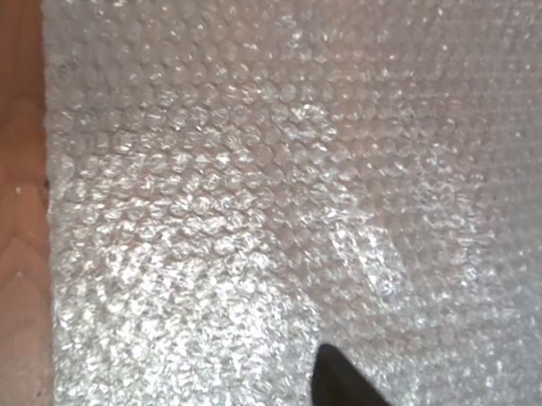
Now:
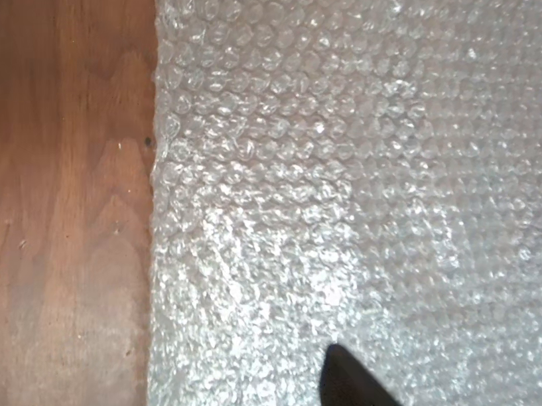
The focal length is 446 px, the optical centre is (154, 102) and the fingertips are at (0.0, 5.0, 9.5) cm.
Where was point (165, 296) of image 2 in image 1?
[69, 336]
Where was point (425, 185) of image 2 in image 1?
[347, 208]
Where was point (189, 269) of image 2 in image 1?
[95, 307]
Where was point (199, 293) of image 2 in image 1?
[106, 331]
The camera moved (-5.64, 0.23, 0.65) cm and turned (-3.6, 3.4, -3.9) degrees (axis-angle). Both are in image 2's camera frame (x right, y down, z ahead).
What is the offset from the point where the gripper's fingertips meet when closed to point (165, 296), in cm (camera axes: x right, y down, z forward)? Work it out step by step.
Same point in image 1: (69, 336)
Lens distortion: small
Without the rotation = (69, 336) rotated by (3.6, -3.4, 3.9) degrees = (30, 297)
Disparity in x = 30 - 165 = -135 px
Pixels from centre = 30 - 154 = -124 px
Depth = (focal length × move right - pixels from centre × move ahead) / disparity = (446 × (-5.64) - (-124) × 0.65) / (-135) = (-2515.44 - (-80.6)) / (-135) = -2434.84 / (-135) = 18.0 cm
Right of the camera ≈ 0.4 cm
Down from the camera ≈ 7.4 cm
Offset = (right, down, depth) - fingertips = (0.4, 7.4, 18.0) - (0.0, 5.0, 9.5) = (0.4, 2.4, 8.5) cm
Would closing now pinch that exact spot? no
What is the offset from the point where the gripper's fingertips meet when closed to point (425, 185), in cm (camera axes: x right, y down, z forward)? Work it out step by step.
Same point in image 1: (347, 208)
Lens distortion: small
Without the rotation = (347, 208) rotated by (3.6, -3.4, 3.9) degrees = (308, 188)
Disparity in x = 308 - 425 = -117 px
Pixels from centre = 308 - 154 = 154 px
Depth = (focal length × move right - pixels from centre × move ahead) / disparity = (446 × (-5.64) - 154 × 0.65) / (-117) = (-2515.44 - 100.1) / (-117) = -2615.54 / (-117) = 22.4 cm
Right of the camera ≈ 13.6 cm
Down from the camera ≈ 3.9 cm
Offset = (right, down, depth) - fingertips = (13.6, 3.9, 22.4) - (0.0, 5.0, 9.5) = (13.6, -1.1, 12.9) cm
Would closing now pinch that exact spot? no
